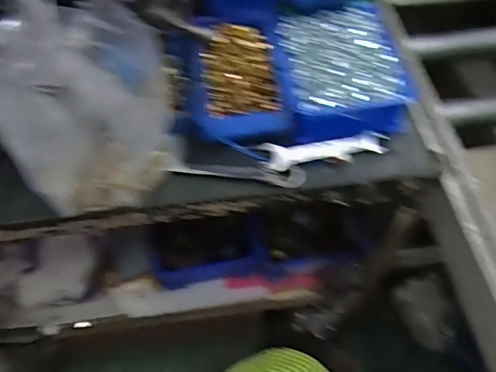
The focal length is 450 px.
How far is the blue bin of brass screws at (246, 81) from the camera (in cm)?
59.1
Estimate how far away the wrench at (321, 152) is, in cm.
56.4
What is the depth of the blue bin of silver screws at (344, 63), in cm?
60.6
